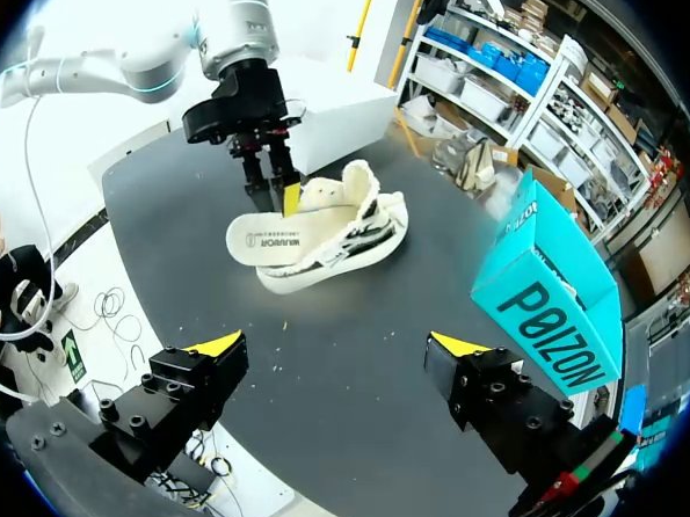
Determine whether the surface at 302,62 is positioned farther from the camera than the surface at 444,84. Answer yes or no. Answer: no
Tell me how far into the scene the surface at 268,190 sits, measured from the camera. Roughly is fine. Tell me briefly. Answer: Roughly 28 centimeters.
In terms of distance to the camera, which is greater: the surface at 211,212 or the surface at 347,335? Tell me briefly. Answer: The surface at 211,212 is deeper.
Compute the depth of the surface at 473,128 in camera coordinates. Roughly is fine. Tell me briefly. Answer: It's about 200 centimeters away.
